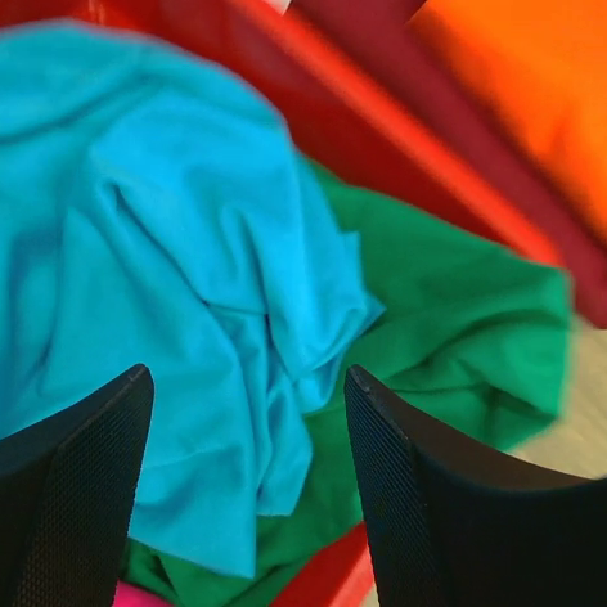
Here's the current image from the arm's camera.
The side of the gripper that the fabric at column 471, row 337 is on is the right.
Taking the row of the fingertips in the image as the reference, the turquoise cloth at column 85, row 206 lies above it.
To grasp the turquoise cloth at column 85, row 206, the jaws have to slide left.
